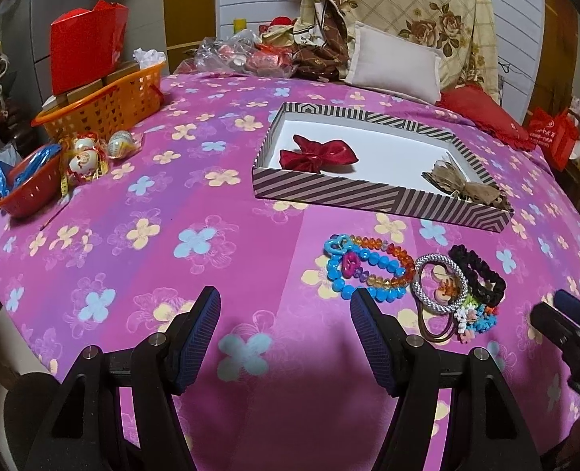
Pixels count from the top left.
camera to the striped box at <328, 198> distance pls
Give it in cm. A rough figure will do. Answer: I'd say 24 cm.
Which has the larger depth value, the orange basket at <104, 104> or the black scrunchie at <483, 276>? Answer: The more distant is the orange basket.
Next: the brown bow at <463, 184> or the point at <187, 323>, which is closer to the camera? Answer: The point at <187, 323> is the nearer one.
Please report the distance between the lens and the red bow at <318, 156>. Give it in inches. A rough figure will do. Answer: Somewhere near 11 in.
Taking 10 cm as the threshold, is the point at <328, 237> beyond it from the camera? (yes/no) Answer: yes
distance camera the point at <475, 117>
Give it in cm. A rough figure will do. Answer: It's roughly 59 cm from the lens.
